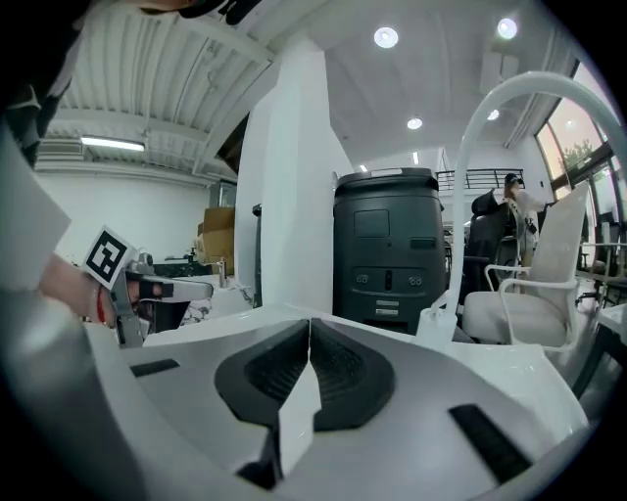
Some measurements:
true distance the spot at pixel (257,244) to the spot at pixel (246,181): 66.0 cm
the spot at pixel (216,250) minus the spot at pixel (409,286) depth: 73.3 cm
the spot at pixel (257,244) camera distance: 119.8 cm
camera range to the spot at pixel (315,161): 56.9 cm
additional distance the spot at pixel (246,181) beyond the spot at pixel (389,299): 71.2 cm
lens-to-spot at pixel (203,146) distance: 190.5 cm
